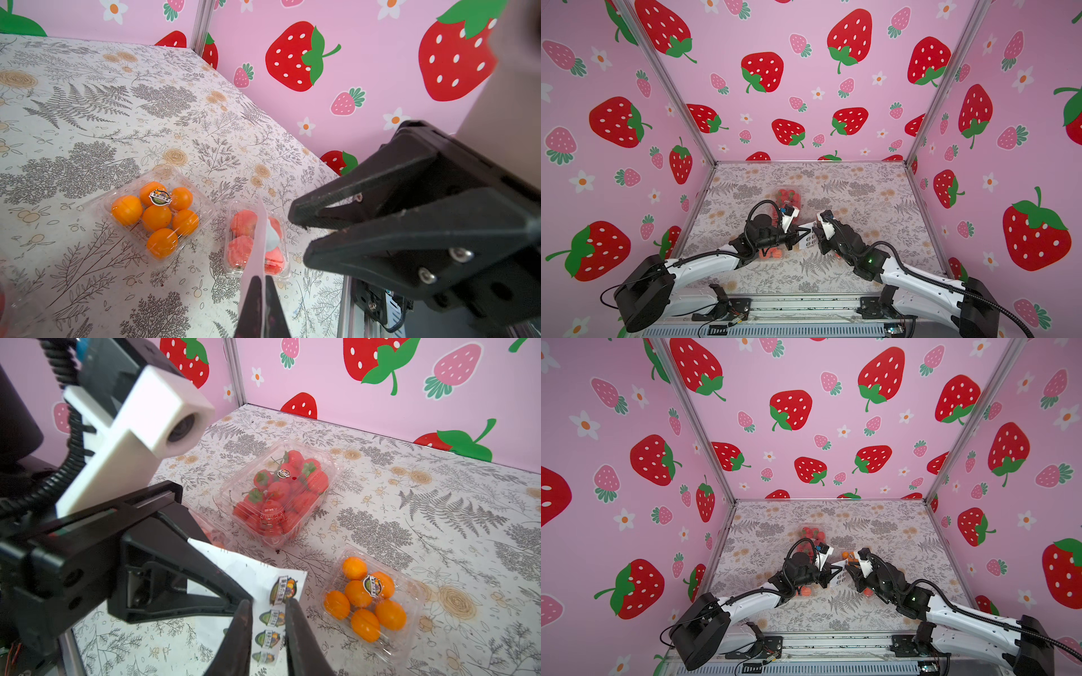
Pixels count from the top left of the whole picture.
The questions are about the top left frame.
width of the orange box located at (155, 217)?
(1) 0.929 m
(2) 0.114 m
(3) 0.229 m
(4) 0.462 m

(2) 0.114 m

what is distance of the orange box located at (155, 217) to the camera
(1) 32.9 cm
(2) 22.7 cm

(2) 22.7 cm

